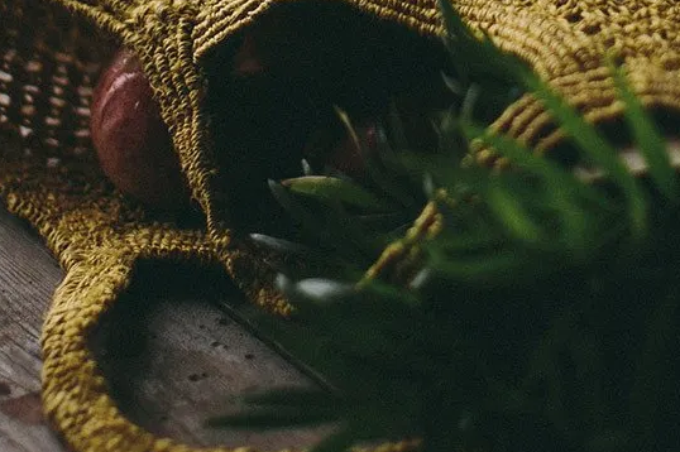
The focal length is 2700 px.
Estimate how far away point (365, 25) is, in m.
0.923
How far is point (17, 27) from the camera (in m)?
0.949
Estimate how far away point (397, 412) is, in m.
0.822
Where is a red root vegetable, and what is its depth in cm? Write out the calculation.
Position in the image: (134, 136)
Endpoints: (110, 62), (158, 207)
Size in the image = √((158 − 110)² + (207 − 62)²) = 153 px
Actual size ≈ 5.3 cm
Distance from the camera = focal length × actual size / size in the image = 2700 × 5.3 / 153 = 93.5 cm
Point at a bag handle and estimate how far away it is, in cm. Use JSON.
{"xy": [132, 440], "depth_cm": 86.6}
